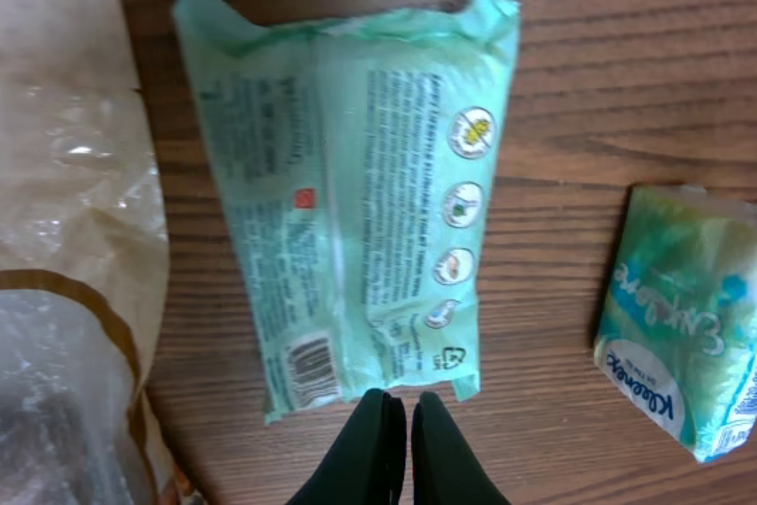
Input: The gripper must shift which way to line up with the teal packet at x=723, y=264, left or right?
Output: I'd say right.
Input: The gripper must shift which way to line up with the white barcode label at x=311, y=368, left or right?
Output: I'd say left.
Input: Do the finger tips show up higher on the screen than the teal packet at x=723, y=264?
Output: No.
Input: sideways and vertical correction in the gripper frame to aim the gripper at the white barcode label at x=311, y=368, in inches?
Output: The gripper should go 1.1 in to the left and 0.9 in down.
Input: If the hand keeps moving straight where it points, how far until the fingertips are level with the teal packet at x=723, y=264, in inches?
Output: About 1.6 in, forward only.
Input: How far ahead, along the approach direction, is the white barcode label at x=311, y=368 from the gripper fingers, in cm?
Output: The white barcode label at x=311, y=368: 4.2 cm.
